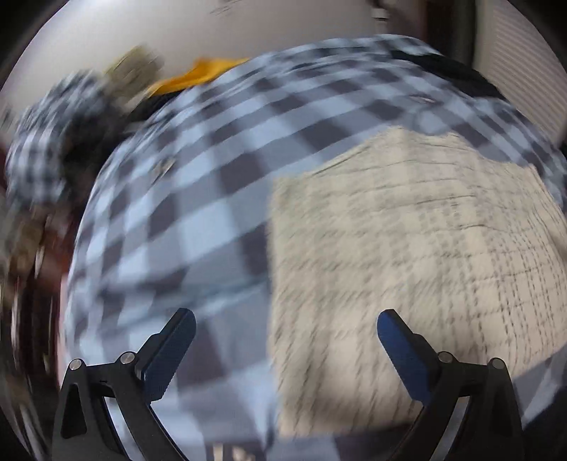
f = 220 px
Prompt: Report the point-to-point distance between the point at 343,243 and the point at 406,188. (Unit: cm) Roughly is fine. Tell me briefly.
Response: Somewhere around 12 cm.

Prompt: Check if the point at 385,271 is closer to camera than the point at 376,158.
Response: yes

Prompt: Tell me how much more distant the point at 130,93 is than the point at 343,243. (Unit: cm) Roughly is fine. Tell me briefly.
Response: Roughly 79 cm.

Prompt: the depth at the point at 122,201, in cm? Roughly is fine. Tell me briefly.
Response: Depth: 40 cm.

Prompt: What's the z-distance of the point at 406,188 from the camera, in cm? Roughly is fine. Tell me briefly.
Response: The point at 406,188 sits about 24 cm away.

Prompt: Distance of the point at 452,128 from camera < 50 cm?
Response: yes

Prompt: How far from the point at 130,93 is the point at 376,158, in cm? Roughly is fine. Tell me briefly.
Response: Best guess: 184 cm.

